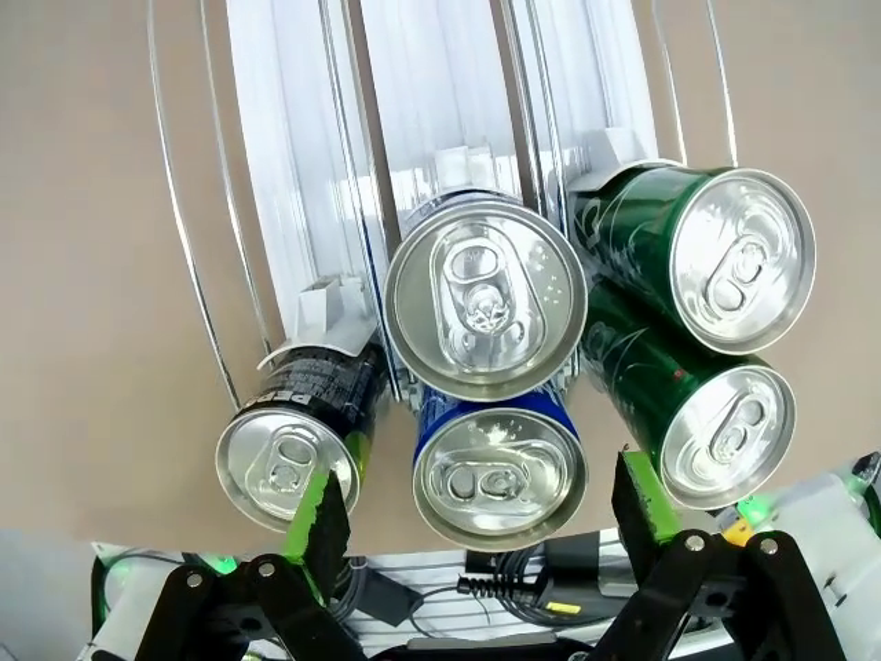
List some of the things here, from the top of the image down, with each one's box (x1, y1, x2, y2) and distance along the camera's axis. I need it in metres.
1. green soda can: [570, 162, 816, 355]; 0.116 m
2. green soda can: [581, 280, 796, 510]; 0.134 m
3. blue soda can: [413, 383, 588, 552]; 0.141 m
4. black power adapter: [457, 533, 626, 627]; 0.474 m
5. black power adapter: [335, 558, 421, 627]; 0.498 m

